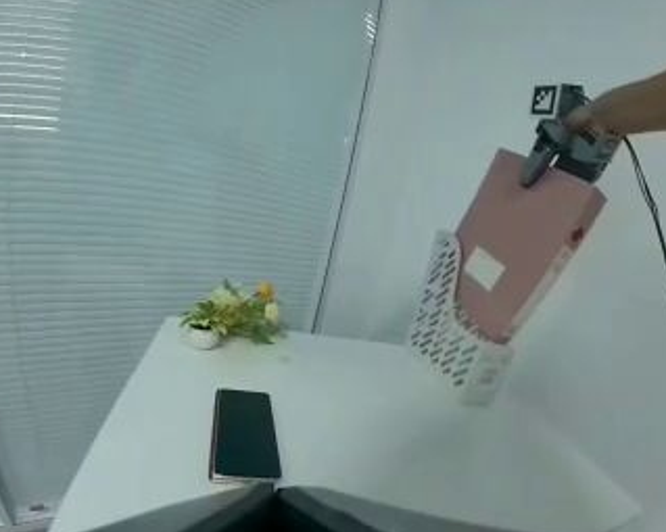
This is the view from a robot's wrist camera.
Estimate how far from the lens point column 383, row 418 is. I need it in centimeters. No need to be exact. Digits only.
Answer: 45
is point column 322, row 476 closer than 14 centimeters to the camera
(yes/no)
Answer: no
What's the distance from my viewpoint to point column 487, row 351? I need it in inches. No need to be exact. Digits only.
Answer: 22
